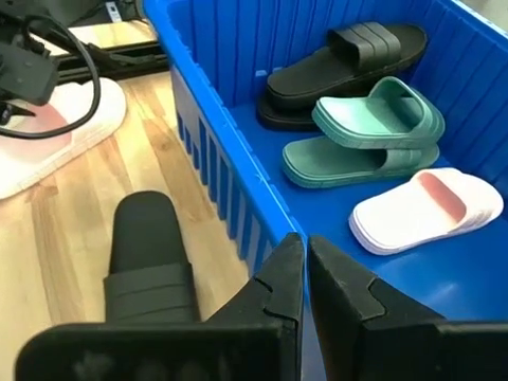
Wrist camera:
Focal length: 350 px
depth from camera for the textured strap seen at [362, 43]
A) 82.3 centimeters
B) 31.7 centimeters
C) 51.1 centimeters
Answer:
C
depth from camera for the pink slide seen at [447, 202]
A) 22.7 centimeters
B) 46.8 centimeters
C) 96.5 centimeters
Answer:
B
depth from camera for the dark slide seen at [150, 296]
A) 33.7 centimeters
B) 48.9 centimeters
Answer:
A
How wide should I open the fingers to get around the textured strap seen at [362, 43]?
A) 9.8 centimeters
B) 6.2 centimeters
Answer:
A
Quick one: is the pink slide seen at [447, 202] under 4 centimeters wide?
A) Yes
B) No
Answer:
B
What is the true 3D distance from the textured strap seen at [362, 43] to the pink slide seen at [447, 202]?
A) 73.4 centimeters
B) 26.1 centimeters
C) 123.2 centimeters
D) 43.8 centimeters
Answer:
B
